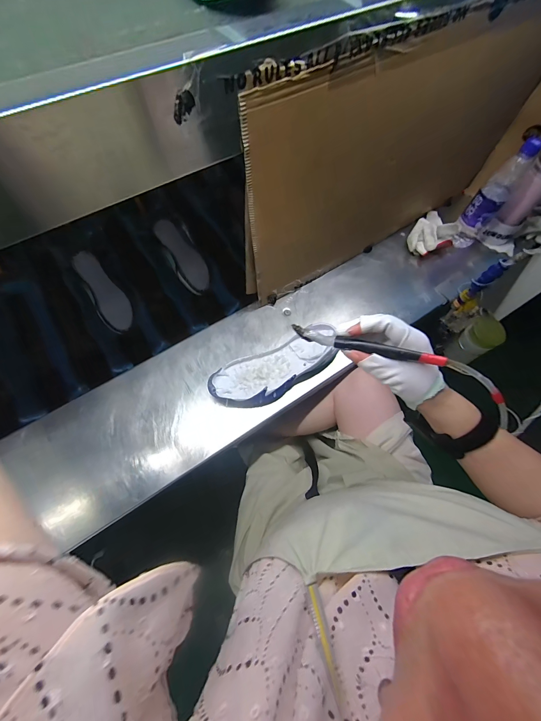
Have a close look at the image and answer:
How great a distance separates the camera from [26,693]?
10.0 centimetres

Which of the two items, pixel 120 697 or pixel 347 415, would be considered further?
pixel 347 415

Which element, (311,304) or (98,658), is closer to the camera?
(98,658)

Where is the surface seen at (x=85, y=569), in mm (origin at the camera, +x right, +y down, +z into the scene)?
(-94, 106, 148)

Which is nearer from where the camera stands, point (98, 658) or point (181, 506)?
point (98, 658)

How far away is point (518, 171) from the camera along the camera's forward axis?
1.837 feet

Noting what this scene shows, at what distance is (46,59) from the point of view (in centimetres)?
25.7

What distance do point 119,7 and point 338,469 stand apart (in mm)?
685

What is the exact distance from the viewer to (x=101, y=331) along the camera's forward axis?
661mm

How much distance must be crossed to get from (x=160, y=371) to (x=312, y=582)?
1.538 feet

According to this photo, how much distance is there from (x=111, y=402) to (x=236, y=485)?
0.34 meters

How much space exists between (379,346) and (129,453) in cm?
45.7

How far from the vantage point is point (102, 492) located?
0.49 meters

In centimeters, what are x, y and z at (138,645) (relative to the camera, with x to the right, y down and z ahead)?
(-5.4, 11.7, 12.0)

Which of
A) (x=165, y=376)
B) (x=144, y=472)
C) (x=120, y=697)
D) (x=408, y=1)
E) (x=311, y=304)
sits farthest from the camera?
(x=311, y=304)

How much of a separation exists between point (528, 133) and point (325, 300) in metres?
0.56

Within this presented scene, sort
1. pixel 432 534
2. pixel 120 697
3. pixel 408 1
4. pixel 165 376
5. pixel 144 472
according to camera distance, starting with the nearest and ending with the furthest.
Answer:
pixel 120 697 → pixel 432 534 → pixel 408 1 → pixel 144 472 → pixel 165 376

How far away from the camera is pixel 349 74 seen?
0.34m

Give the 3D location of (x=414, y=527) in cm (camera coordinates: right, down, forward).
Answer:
(12.3, 14.3, 25.0)

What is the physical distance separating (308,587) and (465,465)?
25.8 cm

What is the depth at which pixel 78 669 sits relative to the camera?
107 mm

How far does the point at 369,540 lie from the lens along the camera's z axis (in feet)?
0.79

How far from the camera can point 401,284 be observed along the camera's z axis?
68.4cm
